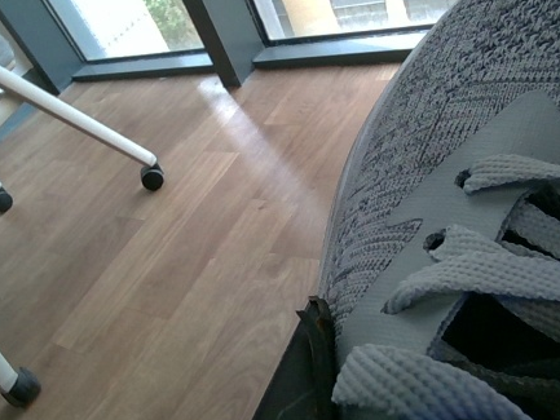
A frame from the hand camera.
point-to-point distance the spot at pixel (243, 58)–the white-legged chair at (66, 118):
63.7 cm.
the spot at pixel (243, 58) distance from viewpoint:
139.1 cm.
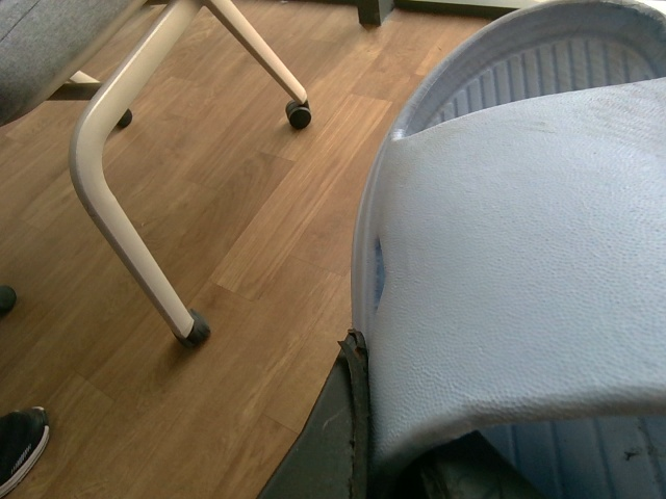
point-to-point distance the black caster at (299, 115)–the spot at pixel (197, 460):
63.0 cm.
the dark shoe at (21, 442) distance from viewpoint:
58.9 cm.
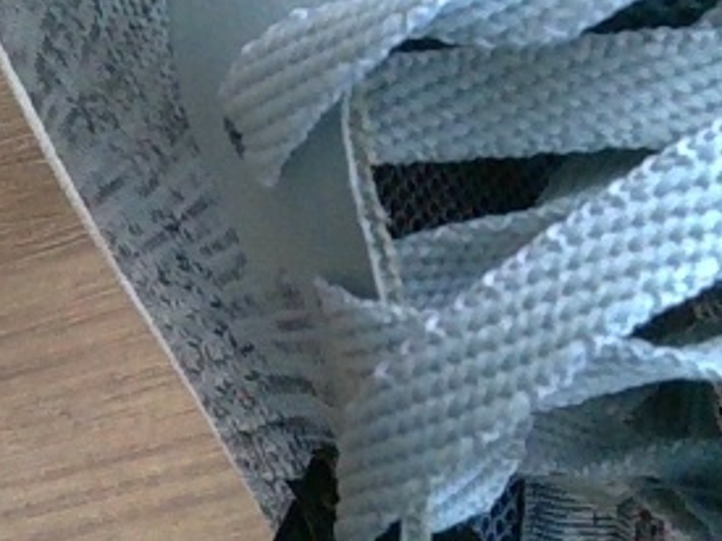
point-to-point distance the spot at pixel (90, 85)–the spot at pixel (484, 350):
4.4 cm.
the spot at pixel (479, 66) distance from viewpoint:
7.0 cm.
